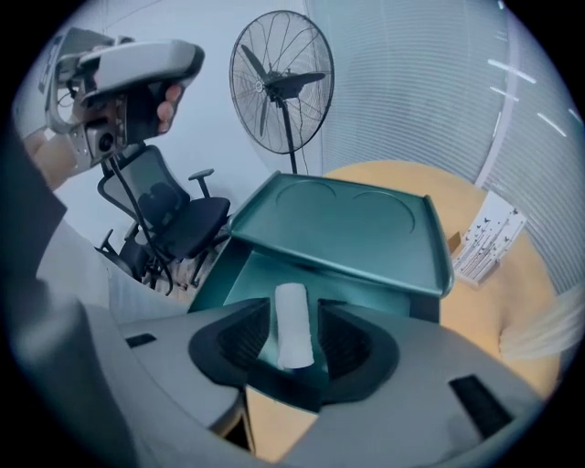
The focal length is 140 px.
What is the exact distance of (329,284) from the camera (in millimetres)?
161

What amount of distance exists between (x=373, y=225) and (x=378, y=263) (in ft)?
0.15

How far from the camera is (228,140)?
98.1cm

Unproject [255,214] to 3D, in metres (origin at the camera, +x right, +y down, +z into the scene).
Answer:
(-0.047, -0.024, 0.174)

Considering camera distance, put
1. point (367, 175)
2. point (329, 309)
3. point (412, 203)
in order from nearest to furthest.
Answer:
point (329, 309)
point (412, 203)
point (367, 175)

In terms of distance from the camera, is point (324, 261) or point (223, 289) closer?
point (324, 261)

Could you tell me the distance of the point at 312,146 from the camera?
45.38 inches

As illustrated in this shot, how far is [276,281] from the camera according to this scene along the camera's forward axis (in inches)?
6.87

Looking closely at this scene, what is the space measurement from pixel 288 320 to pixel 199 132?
54.32 inches

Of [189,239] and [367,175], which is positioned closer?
[367,175]

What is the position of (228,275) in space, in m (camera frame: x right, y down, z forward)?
(-0.086, 0.058, 0.172)

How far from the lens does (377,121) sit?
1.901ft

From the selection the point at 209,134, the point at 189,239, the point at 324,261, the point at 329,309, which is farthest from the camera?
the point at 209,134

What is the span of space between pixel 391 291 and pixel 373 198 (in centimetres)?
11.9

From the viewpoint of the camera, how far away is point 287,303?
9.8cm

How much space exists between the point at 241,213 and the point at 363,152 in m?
0.96

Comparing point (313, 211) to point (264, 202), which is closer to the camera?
point (313, 211)

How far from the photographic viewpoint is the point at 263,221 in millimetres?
165

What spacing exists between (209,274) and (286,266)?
98 mm

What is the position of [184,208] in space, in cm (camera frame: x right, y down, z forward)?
(-98.5, -21.7, 106.2)

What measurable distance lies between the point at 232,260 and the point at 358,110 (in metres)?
1.03

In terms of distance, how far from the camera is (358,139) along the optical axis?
0.76 m

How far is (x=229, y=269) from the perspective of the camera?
0.569 feet
